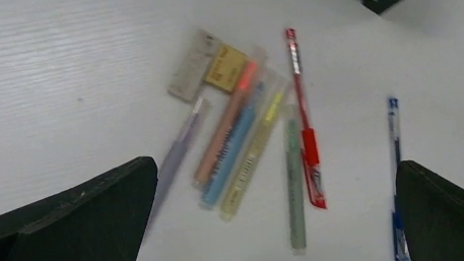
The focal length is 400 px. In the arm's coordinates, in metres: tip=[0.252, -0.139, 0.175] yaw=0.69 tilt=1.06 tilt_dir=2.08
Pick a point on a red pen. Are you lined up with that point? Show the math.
Red pen: at (304, 126)
Spot straight below the gripper: (215, 172)
Offset right in the picture ~ 0.070 m
Offset up in the picture ~ 0.038 m
Picture right, in the arm's axes = (cos(yaw), sin(yaw)) = (cos(0.69), sin(0.69)) = (0.771, 0.637)
Picture up, in the arm's axes = (-sin(yaw), cos(yaw)) = (-0.637, 0.771)
Move = offset right * picture right + offset up * picture up = 0.070 * (0.771, 0.637) + 0.038 * (-0.637, 0.771) = (0.030, 0.074) m
Target = tip + move = (0.252, -0.139) + (0.030, 0.074) = (0.282, -0.065) m
Length of the move = sqrt(0.030**2 + 0.074**2) = 0.080 m
Lined up (within 0.02 m)? 0.080 >= 0.02, so no
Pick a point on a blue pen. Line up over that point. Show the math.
Blue pen: at (396, 143)
Spot straight below the gripper: (215, 172)
Offset right in the picture ~ 0.157 m
Offset up in the picture ~ 0.027 m
Picture right, in the arm's axes = (cos(yaw), sin(yaw)) = (cos(0.69), sin(0.69)) = (0.771, 0.637)
Picture up, in the arm's axes = (-sin(yaw), cos(yaw)) = (-0.637, 0.771)
Move = offset right * picture right + offset up * picture up = 0.157 * (0.771, 0.637) + 0.027 * (-0.637, 0.771) = (0.104, 0.121) m
Target = tip + move = (0.252, -0.139) + (0.104, 0.121) = (0.356, -0.018) m
Length of the move = sqrt(0.104**2 + 0.121**2) = 0.160 m
Lined up to begin with (within 0.02 m)? 0.160 >= 0.02, so no
